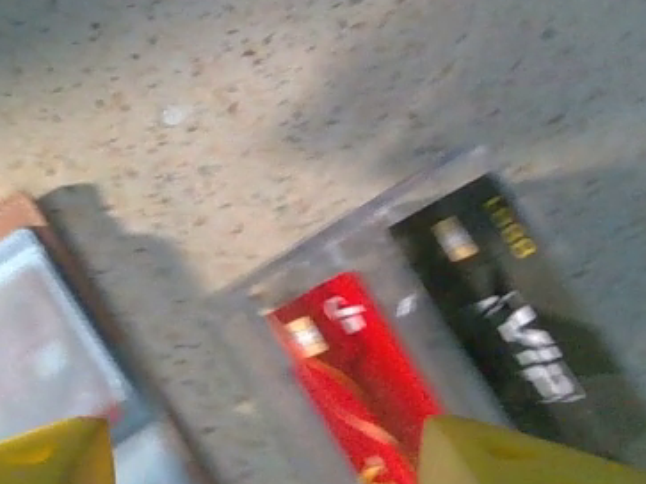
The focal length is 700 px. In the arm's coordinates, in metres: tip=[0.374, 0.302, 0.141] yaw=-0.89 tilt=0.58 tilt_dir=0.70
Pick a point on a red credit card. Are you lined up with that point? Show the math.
Red credit card: pixel (365, 387)
Where the gripper would land: (270, 354)
Offset right in the picture ≈ 0.025 m
Offset up in the picture ≈ -0.005 m
Picture right, in the arm's axes = (cos(yaw), sin(yaw)) = (cos(-0.89), sin(-0.89)) = (0.629, -0.777)
Picture up, in the arm's axes = (-sin(yaw), cos(yaw)) = (0.777, 0.629)
Move = offset right * picture right + offset up * picture up = 0.025 * (0.629, -0.777) + (-0.005) * (0.777, 0.629) = (0.012, -0.023) m
New position = tip + move = (0.374, 0.302) + (0.012, -0.023) = (0.386, 0.279) m
Distance to move = sqrt(0.012^2 + (-0.023)^2) = 0.026 m
Lined up (within 0.02 m)? 0.026 >= 0.02, so no
